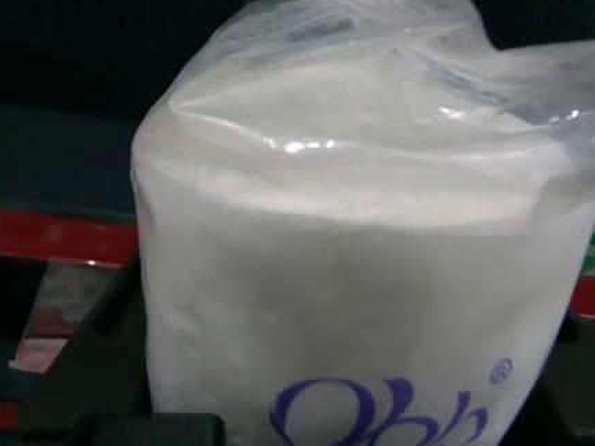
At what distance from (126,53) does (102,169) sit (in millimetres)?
160

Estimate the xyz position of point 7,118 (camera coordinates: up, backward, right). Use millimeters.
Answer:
(104, -430, -287)

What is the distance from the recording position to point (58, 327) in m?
0.695

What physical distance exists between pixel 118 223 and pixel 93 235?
23 mm

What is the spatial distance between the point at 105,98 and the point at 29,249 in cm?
20.2

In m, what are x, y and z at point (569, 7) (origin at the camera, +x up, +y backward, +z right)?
(0.254, -0.533, 0.319)

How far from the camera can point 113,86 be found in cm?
49.7

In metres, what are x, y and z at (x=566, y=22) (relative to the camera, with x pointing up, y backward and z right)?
(0.240, -0.542, 0.322)

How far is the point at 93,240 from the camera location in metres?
0.370

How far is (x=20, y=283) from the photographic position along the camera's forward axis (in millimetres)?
745

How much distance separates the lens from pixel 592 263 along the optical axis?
436mm

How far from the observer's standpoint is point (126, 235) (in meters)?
0.373

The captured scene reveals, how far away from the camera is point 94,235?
0.369 metres

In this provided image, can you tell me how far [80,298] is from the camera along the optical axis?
722mm

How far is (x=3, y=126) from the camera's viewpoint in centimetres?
42.1
